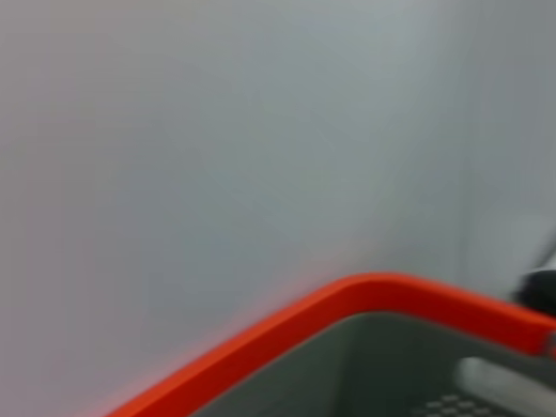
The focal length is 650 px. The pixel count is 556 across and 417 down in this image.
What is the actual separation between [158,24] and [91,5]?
32 mm

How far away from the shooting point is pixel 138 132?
0.285 m

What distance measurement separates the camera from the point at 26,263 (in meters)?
0.261

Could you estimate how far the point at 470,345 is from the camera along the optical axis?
380 millimetres

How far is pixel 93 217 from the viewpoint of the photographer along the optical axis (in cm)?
27.8

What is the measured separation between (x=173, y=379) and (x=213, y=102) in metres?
0.139

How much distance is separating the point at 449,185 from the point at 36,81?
345 millimetres

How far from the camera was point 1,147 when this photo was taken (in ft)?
0.801

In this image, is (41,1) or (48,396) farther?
(48,396)

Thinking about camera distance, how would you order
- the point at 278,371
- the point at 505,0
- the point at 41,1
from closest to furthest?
the point at 41,1
the point at 278,371
the point at 505,0

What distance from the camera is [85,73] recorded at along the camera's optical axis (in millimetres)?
261

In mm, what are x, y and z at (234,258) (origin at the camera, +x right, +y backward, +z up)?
(-23, -346, -27)

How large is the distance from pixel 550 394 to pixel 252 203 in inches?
8.34

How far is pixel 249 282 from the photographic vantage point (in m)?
0.359

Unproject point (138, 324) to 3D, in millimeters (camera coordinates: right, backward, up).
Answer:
(-66, -308, -55)

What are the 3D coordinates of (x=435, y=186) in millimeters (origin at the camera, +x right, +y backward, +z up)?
(119, -492, 17)

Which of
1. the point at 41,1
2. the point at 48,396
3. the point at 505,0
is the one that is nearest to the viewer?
the point at 41,1

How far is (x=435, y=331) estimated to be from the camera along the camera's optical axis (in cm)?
39.1

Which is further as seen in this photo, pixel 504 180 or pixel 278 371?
pixel 504 180

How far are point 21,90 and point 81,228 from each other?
61 mm

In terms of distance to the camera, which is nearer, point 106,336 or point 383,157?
point 106,336

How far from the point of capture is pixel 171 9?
11.14 inches
